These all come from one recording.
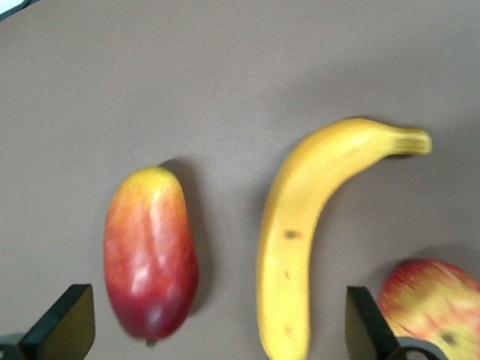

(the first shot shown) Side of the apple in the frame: right.
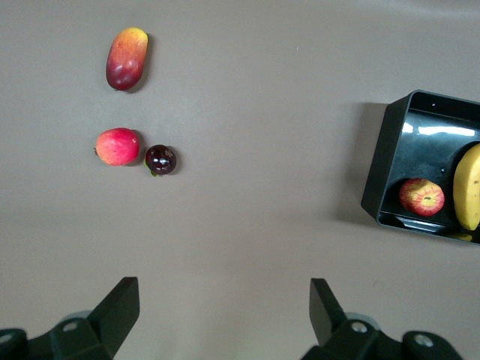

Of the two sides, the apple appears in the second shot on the right.
